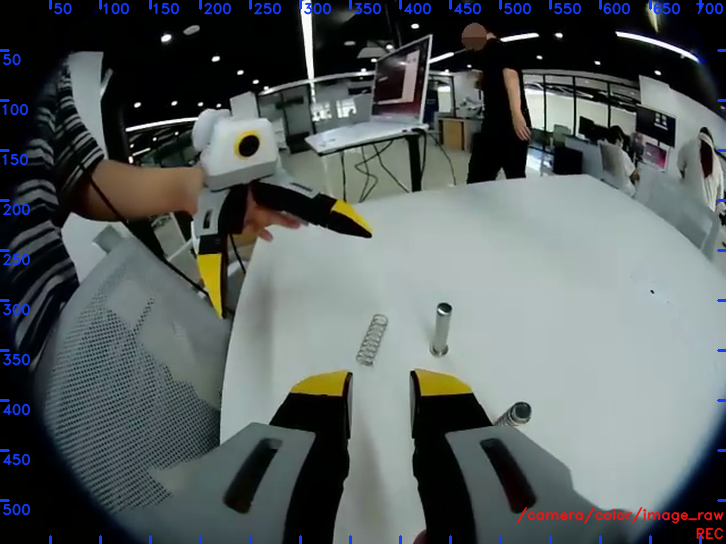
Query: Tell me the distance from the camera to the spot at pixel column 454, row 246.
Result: around 13.3 in
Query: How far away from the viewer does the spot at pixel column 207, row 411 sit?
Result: around 6.6 in
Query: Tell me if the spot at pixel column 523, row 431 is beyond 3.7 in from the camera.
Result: yes
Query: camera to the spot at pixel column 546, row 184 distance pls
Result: around 21.3 in
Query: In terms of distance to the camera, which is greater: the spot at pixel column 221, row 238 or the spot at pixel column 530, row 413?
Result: the spot at pixel column 221, row 238
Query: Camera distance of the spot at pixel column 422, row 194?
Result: around 20.7 in
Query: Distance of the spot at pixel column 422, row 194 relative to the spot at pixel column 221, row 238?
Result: around 18.0 in
